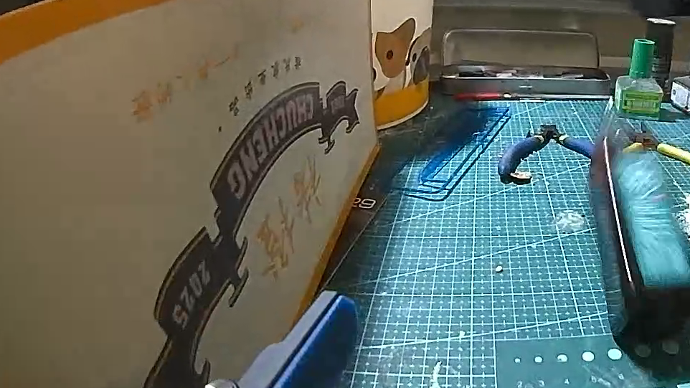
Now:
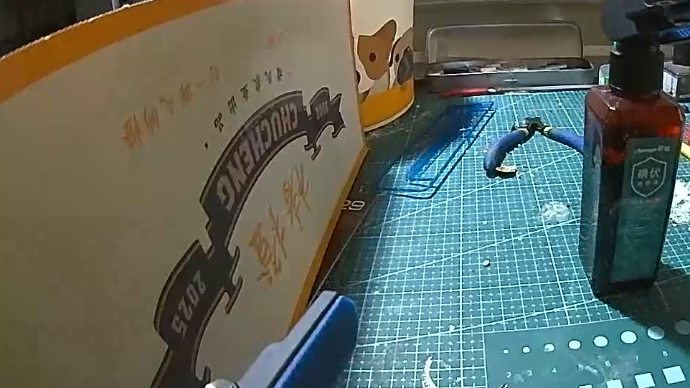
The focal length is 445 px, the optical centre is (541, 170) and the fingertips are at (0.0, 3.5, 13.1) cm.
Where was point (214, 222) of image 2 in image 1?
[223, 210]
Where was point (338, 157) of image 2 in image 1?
[351, 153]
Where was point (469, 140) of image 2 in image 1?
[483, 144]
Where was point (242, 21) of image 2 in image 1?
[264, 4]
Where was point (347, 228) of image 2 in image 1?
[356, 226]
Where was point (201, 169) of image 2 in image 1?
[213, 154]
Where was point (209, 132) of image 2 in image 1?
[223, 116]
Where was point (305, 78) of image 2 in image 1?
[323, 69]
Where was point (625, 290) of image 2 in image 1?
[640, 303]
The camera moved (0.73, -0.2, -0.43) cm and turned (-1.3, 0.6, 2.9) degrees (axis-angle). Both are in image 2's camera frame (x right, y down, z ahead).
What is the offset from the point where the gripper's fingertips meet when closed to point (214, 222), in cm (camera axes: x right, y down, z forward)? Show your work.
Match in image 1: (223, 210)
Lens distortion: too large to triangulate
Depth ≈ 11.8 cm
Right of the camera ≈ -10.9 cm
Down from the camera ≈ 1.8 cm
From the fingertips = (right, down, depth) - fingertips = (-10.9, 1.8, 11.8) - (0.0, 3.5, 13.1) = (-10.9, -1.7, -1.3) cm
Between the fingers? no
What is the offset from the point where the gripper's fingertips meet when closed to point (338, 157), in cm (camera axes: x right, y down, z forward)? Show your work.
Match in image 1: (351, 153)
Lens distortion: too large to triangulate
Depth ≈ 26.6 cm
Right of the camera ≈ -13.1 cm
Down from the camera ≈ -0.8 cm
From the fingertips = (right, down, depth) - fingertips = (-13.1, -0.8, 26.6) - (0.0, 3.5, 13.1) = (-13.1, -4.3, 13.5) cm
Between the fingers? no
